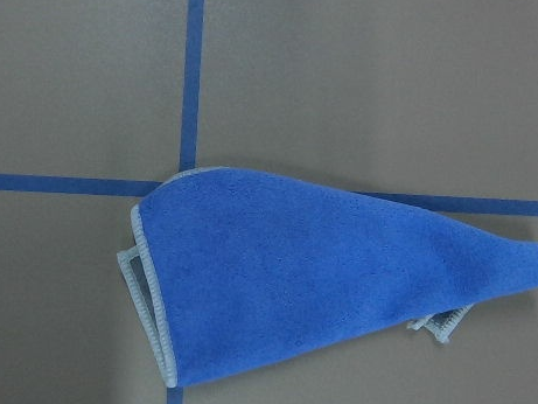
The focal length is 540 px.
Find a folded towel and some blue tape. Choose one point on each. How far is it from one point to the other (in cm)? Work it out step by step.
Folded towel: at (322, 286), depth ≈ 33.4 cm
Blue tape: at (194, 64), depth ≈ 34.3 cm
Offset in the image plane ≈ 16.1 cm
Depth offset = 34.3 - 33.4 = 0.9 cm
Total distance = sqrt(offset in the image plane^2 + depth offset^2) = sqrt(16.1^2 + 0.9^2) = 16.1 cm
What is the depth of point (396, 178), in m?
0.350
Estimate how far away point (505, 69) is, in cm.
35.4
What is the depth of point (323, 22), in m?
0.348
